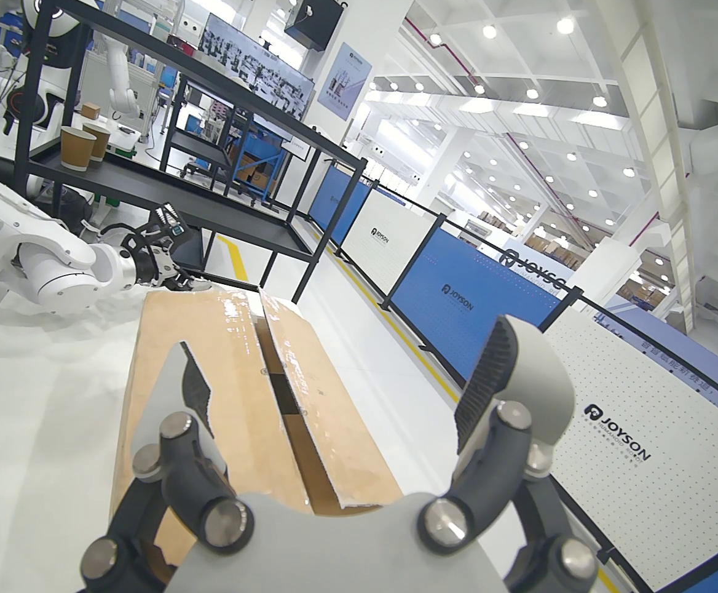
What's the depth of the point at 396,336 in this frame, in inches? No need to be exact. Roughly 109 inches
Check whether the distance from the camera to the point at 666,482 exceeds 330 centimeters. No
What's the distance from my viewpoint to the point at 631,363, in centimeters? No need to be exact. Roughly 171 centimeters
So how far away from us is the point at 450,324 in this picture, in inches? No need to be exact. Roughly 108 inches
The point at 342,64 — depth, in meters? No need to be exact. Roughly 3.41 meters
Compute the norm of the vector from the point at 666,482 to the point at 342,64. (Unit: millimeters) Roughly 4532 millimeters
